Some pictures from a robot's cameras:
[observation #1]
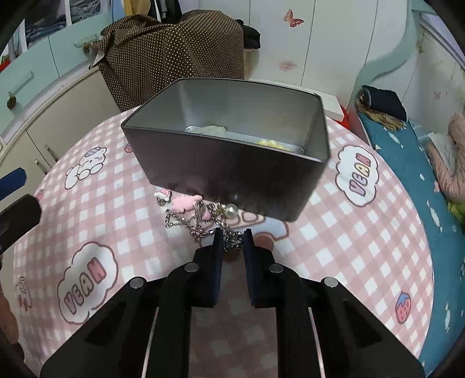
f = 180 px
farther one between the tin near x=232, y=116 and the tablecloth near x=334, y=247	tin
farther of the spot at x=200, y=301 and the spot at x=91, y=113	spot at x=91, y=113
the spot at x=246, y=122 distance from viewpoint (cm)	18.2
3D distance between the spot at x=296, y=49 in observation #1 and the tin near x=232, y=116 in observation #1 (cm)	112.5
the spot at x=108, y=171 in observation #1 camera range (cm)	17.4
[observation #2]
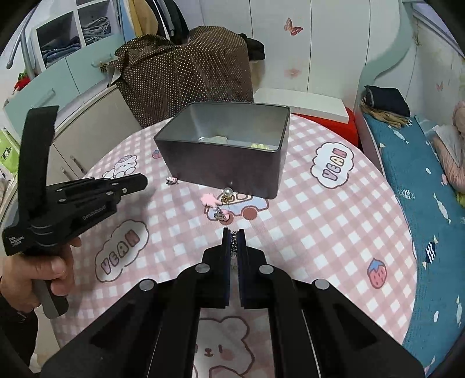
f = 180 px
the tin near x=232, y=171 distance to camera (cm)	18.4
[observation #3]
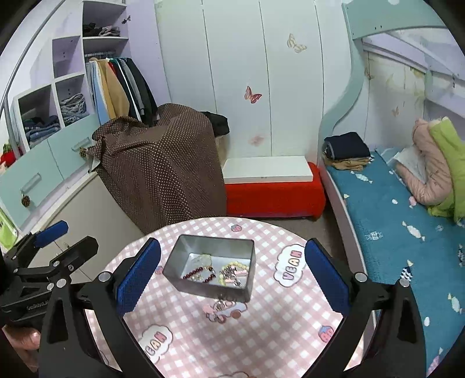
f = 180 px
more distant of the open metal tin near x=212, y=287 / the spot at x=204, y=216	spot at x=204, y=216
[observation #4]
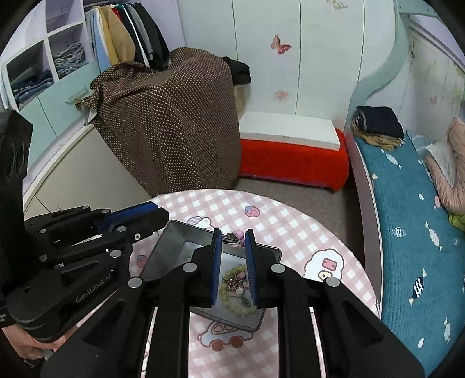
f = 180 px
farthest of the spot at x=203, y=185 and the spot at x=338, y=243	spot at x=203, y=185
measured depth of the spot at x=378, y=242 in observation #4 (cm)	49.4
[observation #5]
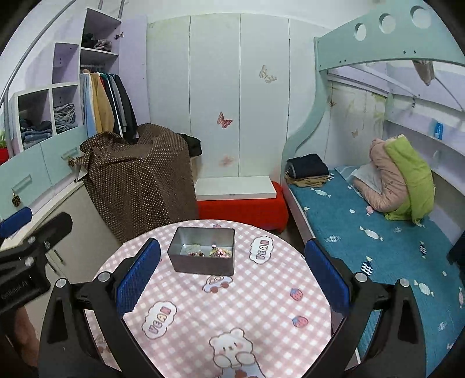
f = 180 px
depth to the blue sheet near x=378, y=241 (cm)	72.5
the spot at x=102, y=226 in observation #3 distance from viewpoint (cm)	76.2
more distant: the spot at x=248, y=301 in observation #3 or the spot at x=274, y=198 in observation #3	spot at x=274, y=198 in observation #3
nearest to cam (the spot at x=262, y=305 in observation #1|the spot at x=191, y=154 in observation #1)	spot at x=262, y=305 in observation #1
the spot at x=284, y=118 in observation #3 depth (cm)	119.4
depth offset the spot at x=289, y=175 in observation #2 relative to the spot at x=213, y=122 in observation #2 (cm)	-4.0
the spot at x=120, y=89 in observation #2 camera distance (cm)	67.1
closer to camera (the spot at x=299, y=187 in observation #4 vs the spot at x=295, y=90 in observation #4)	spot at x=295, y=90 in observation #4
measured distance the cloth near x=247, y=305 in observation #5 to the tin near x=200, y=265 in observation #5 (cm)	13.0
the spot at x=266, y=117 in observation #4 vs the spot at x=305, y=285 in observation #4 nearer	spot at x=305, y=285 in observation #4
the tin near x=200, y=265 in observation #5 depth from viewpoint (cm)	35.3
